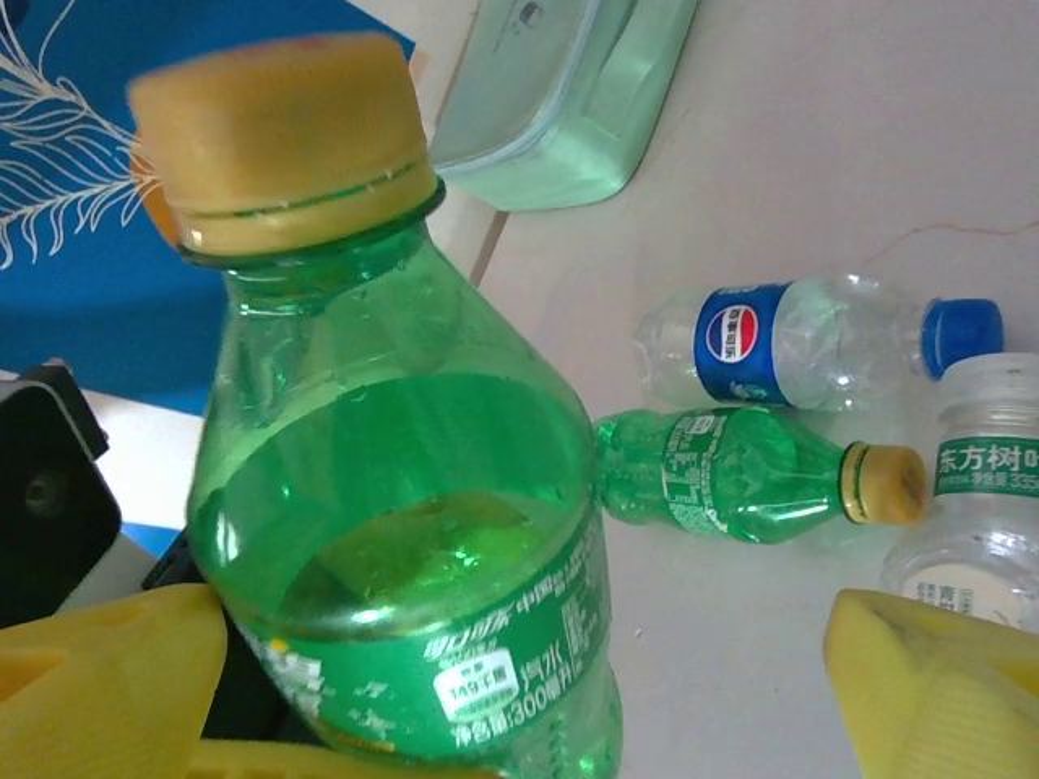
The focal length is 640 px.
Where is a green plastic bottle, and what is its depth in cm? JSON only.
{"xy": [744, 474], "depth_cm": 26.2}
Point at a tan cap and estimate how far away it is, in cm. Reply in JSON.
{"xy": [882, 477], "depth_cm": 23.0}
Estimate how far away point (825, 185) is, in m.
0.334
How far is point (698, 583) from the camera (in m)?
0.329
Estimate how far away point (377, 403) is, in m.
0.083
